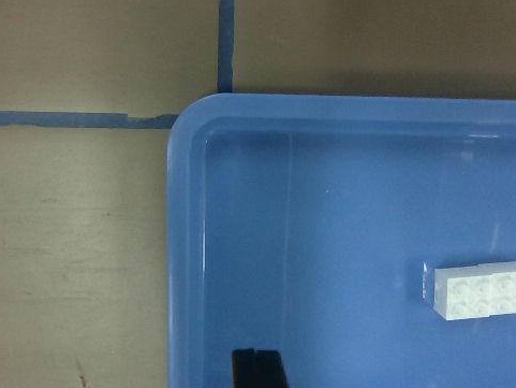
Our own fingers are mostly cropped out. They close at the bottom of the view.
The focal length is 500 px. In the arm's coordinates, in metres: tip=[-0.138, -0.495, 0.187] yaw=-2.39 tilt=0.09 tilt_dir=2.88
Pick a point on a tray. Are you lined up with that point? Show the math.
Tray: at (319, 209)
Where the gripper would land: (222, 234)
Gap right in the image: about 0.068 m
Gap up in the image: about 0.016 m
Image right, in the arm's axes = (cos(yaw), sin(yaw)) = (cos(-2.39), sin(-2.39)) = (-0.731, -0.683)
Image up, in the arm's axes = (-sin(yaw), cos(yaw)) = (0.683, -0.731)
Move = gap right * image right + gap up * image up = 0.068 * (-0.731, -0.683) + 0.016 * (0.683, -0.731) = (-0.039, -0.058) m
Target = tip + move = (-0.138, -0.495) + (-0.039, -0.058) = (-0.177, -0.553) m
Length of the move = sqrt((-0.039)^2 + (-0.058)^2) = 0.070 m
Lined up (within 0.02 m)? 0.070 >= 0.02, so no
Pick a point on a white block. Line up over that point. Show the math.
White block: at (486, 289)
Where the gripper would land: (222, 234)
Gap right in the image: about 0.183 m
Gap up in the image: about -0.043 m
Image right, in the arm's axes = (cos(yaw), sin(yaw)) = (cos(-2.39), sin(-2.39)) = (-0.731, -0.683)
Image up, in the arm's axes = (-sin(yaw), cos(yaw)) = (0.683, -0.731)
Move = gap right * image right + gap up * image up = 0.183 * (-0.731, -0.683) + (-0.043) * (0.683, -0.731) = (-0.163, -0.094) m
Target = tip + move = (-0.138, -0.495) + (-0.163, -0.094) = (-0.301, -0.589) m
Length of the move = sqrt((-0.163)^2 + (-0.094)^2) = 0.188 m
Lined up before moving (within 0.02 m)? 0.188 >= 0.02, so no
